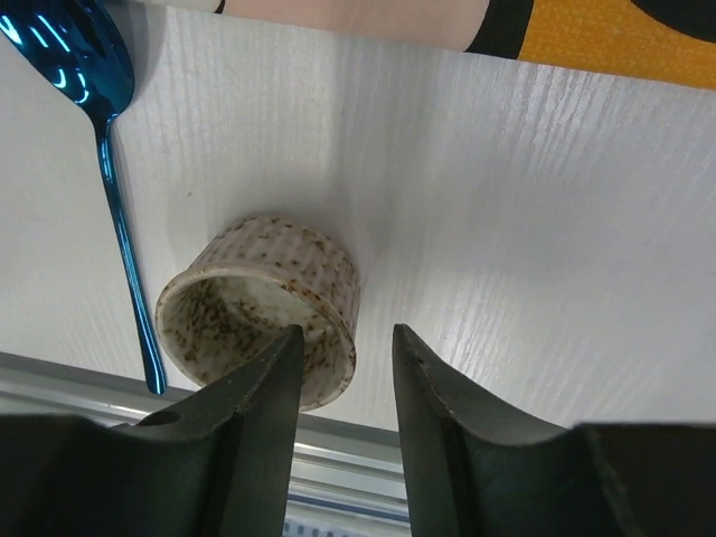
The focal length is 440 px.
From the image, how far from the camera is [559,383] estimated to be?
0.196 m

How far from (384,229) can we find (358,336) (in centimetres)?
5.8

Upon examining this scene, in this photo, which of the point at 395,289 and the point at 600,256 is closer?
the point at 600,256

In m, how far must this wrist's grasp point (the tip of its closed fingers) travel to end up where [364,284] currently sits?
0.033

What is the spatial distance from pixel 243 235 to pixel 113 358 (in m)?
0.139

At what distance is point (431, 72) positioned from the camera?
0.126 m

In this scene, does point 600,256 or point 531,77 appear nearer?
point 531,77

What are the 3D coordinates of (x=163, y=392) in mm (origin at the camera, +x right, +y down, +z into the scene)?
(-108, 67, 243)

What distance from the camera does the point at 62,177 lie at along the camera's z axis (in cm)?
16.8

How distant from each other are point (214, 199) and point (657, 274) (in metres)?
0.163

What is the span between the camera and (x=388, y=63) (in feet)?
0.413

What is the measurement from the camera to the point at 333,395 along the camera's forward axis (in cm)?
16.0

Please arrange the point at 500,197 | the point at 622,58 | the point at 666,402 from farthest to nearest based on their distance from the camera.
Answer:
1. the point at 666,402
2. the point at 500,197
3. the point at 622,58

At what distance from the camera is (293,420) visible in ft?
0.404

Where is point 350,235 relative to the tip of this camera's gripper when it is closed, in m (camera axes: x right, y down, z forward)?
(0.001, -0.034, 0.015)

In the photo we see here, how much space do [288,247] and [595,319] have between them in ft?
0.400

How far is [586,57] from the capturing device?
0.115 meters

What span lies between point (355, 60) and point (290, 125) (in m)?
0.029

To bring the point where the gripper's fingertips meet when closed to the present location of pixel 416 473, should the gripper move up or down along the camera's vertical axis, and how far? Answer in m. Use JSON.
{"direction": "down", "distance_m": 0.025}

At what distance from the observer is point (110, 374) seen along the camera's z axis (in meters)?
0.250

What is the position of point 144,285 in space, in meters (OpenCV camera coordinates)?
(-0.097, 0.006, 0.198)

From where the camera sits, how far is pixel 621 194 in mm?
139

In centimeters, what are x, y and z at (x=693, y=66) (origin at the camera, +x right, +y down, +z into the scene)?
(8.7, -5.4, 11.3)

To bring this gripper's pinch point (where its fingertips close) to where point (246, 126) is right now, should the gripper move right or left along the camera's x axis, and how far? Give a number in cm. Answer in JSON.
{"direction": "left", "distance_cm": 3.3}

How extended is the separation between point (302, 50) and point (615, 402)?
0.195m

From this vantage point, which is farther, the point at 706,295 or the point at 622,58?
the point at 706,295

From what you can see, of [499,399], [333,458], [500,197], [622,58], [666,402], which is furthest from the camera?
[333,458]
